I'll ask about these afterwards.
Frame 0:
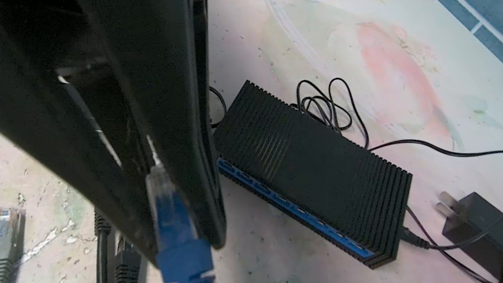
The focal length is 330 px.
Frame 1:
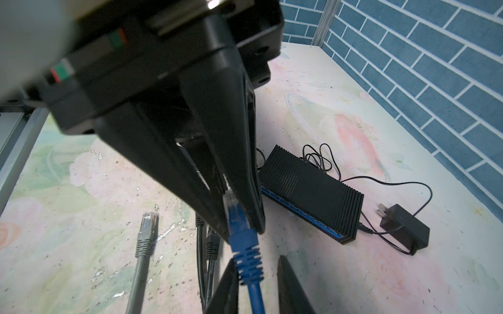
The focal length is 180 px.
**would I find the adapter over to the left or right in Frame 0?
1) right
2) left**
1) right

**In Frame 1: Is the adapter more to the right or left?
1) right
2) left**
1) right

